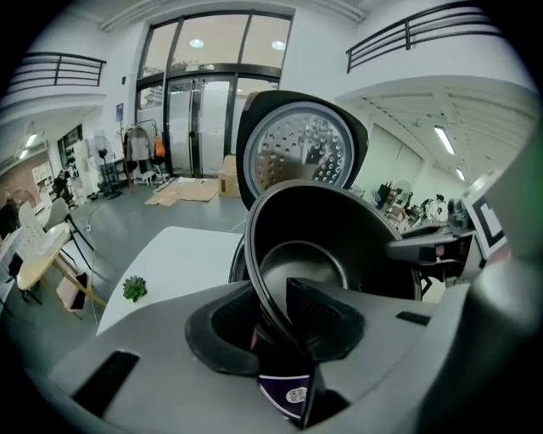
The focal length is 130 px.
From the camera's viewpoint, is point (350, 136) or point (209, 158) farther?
point (209, 158)

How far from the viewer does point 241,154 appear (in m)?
0.196

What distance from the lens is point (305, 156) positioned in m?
0.230

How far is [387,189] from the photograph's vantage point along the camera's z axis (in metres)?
2.939

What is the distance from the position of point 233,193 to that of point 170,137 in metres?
2.186

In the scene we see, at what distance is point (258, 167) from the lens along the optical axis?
0.746ft

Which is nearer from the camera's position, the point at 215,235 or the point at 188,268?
the point at 188,268

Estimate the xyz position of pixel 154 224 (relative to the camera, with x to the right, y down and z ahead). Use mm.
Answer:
(-1672, 109, 1455)

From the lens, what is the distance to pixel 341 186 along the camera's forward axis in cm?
27.7

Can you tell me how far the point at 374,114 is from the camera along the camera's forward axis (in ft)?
6.981

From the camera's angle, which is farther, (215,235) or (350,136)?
(215,235)

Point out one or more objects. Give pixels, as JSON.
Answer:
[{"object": "pot", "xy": [339, 228]}]

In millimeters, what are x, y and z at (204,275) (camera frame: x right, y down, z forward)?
(-218, 191, 363)

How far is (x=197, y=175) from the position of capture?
2.881 metres

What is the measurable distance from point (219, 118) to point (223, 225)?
7.729 ft

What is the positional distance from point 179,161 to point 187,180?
1.714 ft

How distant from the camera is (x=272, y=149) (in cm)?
21.2

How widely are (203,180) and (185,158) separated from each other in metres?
0.697
